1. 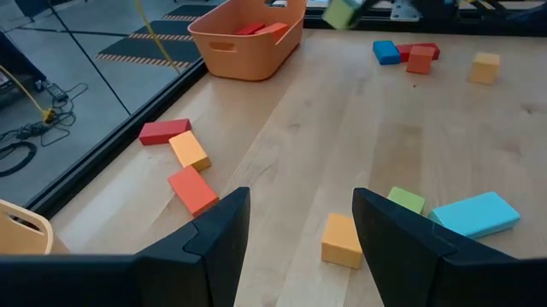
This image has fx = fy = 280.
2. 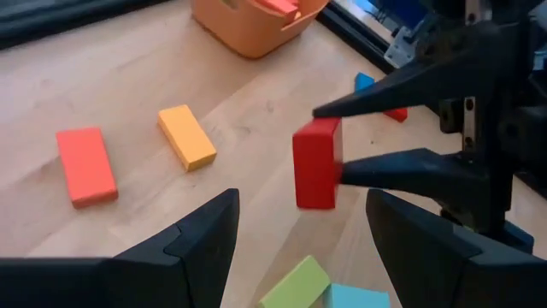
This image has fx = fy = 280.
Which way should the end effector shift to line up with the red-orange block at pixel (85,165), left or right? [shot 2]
left
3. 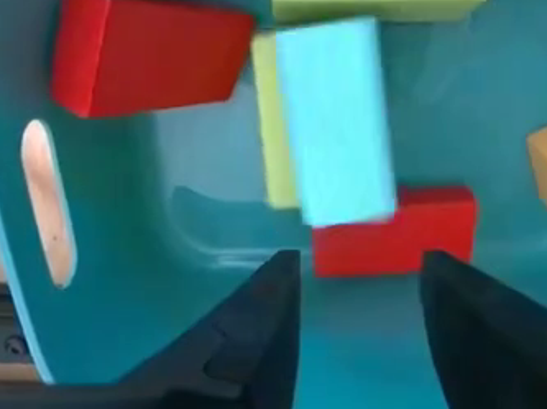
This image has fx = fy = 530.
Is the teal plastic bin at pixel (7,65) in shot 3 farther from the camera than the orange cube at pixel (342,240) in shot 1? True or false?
False
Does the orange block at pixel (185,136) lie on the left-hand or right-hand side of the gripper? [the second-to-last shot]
left
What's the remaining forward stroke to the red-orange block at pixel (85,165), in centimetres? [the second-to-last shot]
9.3
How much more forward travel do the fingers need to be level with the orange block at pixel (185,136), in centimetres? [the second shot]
14.8
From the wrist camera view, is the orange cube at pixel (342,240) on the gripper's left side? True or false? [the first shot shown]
False
